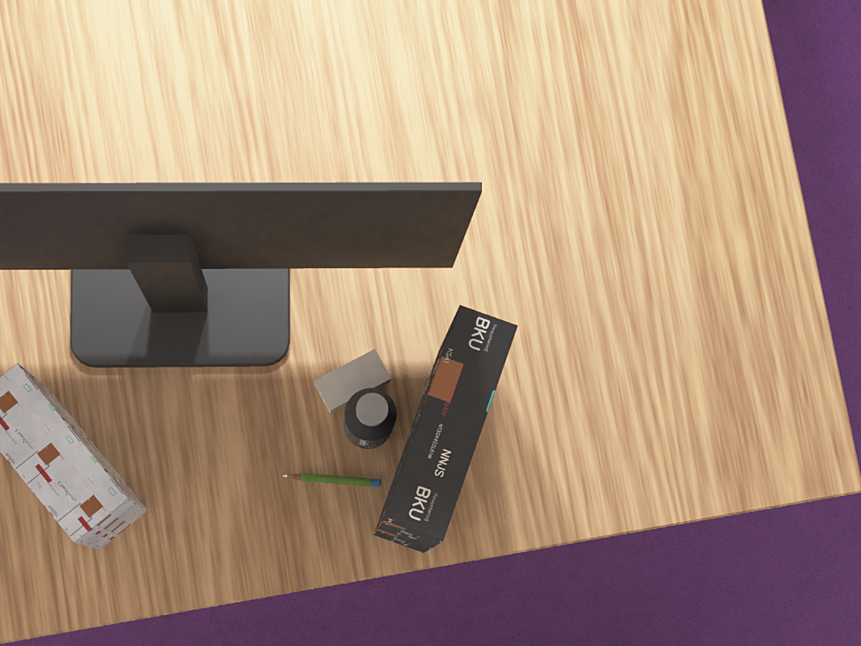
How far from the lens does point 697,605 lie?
9.110 ft

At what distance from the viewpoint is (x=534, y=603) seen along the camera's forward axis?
9.065 ft

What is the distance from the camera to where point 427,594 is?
108.49 inches

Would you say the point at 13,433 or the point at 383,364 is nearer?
the point at 13,433

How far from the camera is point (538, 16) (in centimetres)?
197.7

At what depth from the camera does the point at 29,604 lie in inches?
72.94

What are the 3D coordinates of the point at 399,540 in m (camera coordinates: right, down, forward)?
(-0.030, 0.211, 1.821)

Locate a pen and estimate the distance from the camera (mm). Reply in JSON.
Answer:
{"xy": [336, 479], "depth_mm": 1881}

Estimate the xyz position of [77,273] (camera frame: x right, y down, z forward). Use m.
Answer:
(-0.356, -0.050, 1.896)

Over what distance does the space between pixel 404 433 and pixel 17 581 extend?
0.410 m

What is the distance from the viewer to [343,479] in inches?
74.08

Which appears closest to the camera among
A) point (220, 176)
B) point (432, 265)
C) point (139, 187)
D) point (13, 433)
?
point (139, 187)

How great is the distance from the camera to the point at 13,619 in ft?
6.067

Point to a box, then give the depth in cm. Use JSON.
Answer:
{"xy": [62, 463], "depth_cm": 167.4}

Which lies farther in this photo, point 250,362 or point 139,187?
point 250,362

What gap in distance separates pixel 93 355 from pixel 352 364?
26.0 cm

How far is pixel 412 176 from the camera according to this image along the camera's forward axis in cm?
194.2

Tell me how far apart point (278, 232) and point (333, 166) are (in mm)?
310

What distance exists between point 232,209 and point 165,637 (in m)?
1.319
